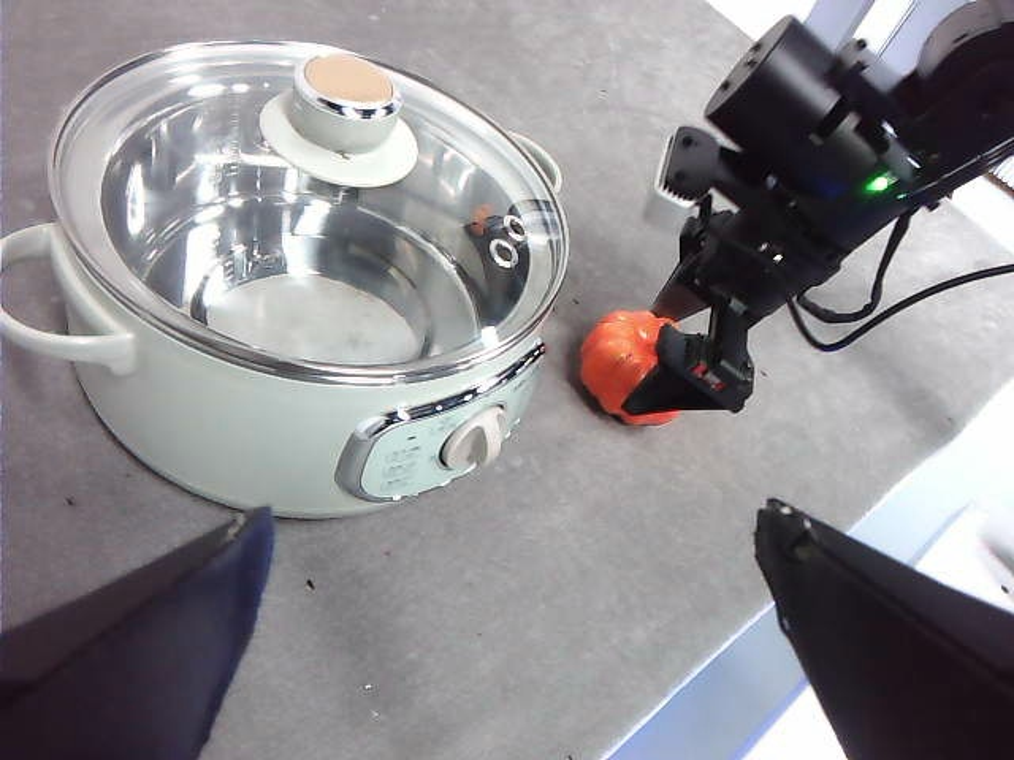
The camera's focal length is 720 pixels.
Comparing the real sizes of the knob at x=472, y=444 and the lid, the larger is the lid.
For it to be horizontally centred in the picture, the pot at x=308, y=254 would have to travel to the right.
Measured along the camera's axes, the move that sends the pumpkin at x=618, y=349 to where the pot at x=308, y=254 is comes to 207mm to the left, 63mm up and 2mm back.
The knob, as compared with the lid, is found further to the right in the image.
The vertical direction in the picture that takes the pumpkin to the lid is up.
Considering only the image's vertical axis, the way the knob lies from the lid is down.
